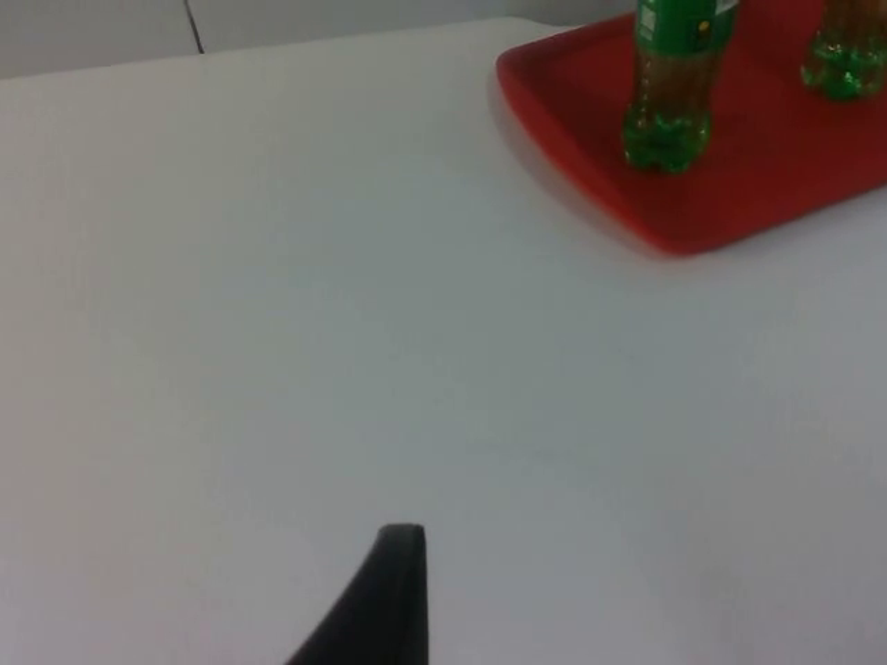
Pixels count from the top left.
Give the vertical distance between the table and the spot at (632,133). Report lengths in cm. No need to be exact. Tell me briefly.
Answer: Relative to the table, the height of the spot at (632,133) is 3 centimeters.
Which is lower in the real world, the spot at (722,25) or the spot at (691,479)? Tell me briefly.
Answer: The one that's lower is the spot at (691,479).
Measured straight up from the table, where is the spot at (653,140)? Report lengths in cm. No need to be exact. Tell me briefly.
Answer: The spot at (653,140) is 3 centimeters above the table.
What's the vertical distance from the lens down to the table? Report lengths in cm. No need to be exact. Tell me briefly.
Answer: The camera is 40 centimeters above the table.
